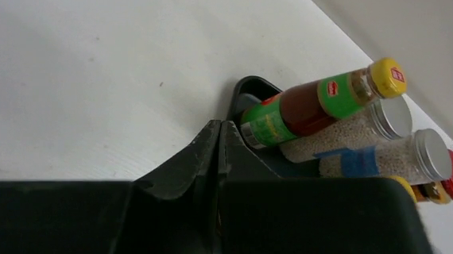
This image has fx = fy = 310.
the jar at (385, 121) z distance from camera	11.7 inches
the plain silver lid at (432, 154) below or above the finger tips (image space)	below
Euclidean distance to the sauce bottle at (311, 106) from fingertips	6.3 inches
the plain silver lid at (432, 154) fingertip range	11.6 inches
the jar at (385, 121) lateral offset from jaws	6.1 inches to the right
